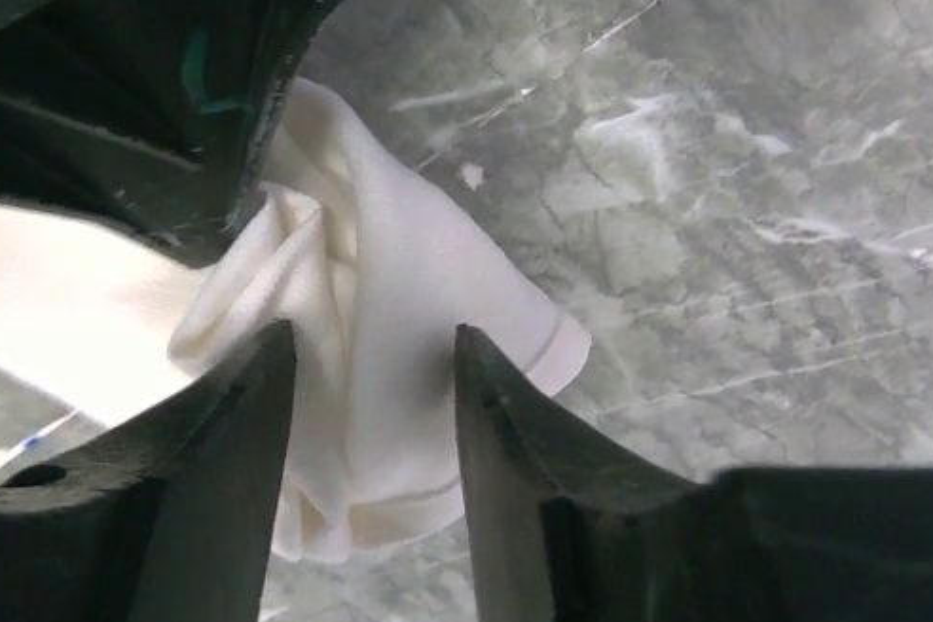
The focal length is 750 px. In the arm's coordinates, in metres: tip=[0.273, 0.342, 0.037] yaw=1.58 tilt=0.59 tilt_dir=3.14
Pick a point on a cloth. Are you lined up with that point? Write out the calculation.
Cloth: pixel (355, 251)
Going straight down, the gripper lands at: (370, 344)
Error right in the picture ≈ -0.002 m
Error up in the picture ≈ 0.021 m
Picture right, in the arm's axes = (cos(yaw), sin(yaw)) = (cos(1.58), sin(1.58)) = (-0.009, 1.000)
Picture up, in the arm's axes = (-sin(yaw), cos(yaw)) = (-1.000, -0.009)
Move = error right * picture right + error up * picture up = -0.002 * (-0.009, 1.000) + 0.021 * (-1.000, -0.009) = (-0.021, -0.002) m
New position = tip + move = (0.273, 0.342) + (-0.021, -0.002) = (0.252, 0.340) m
Distance to move = sqrt((-0.021)^2 + (-0.002)^2) = 0.021 m
Lined up (within 0.02 m)? 0.021 >= 0.02, so no
